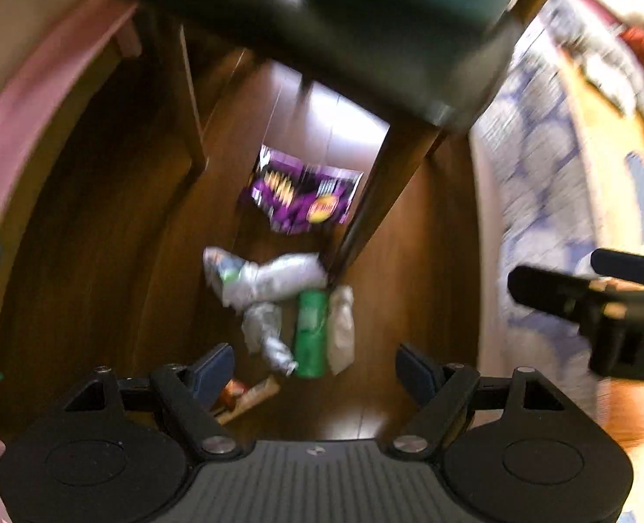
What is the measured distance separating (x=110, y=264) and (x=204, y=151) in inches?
11.42

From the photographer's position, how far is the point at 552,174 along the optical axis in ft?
1.015

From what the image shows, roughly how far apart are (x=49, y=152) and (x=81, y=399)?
84.6cm

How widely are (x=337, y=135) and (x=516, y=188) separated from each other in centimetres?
42.8

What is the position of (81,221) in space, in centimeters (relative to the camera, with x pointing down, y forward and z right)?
(-8.9, 55.2, -51.1)

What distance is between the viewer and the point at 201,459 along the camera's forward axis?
0.178ft

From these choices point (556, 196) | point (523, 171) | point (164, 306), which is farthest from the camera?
point (164, 306)

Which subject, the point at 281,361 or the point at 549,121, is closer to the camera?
the point at 549,121

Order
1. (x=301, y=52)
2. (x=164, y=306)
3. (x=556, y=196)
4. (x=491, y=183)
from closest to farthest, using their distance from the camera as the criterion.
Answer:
(x=301, y=52) → (x=556, y=196) → (x=491, y=183) → (x=164, y=306)

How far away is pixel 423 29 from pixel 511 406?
0.800ft

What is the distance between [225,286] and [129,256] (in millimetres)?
237

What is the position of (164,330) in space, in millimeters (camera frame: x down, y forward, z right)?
(122, 522, -279)

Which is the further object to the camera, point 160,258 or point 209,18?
point 160,258

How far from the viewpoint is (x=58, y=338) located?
47.7 centimetres

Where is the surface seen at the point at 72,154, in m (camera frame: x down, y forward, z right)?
(-0.268, 0.593, -0.608)

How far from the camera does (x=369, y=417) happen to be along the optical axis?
1.720 feet

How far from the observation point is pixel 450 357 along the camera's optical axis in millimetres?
576

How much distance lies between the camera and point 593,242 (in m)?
0.239

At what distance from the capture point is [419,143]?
239 millimetres

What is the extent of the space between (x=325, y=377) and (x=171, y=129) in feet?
2.041

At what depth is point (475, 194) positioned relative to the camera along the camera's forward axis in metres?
0.696

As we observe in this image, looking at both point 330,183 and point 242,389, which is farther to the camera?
point 330,183

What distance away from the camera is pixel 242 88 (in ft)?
2.305
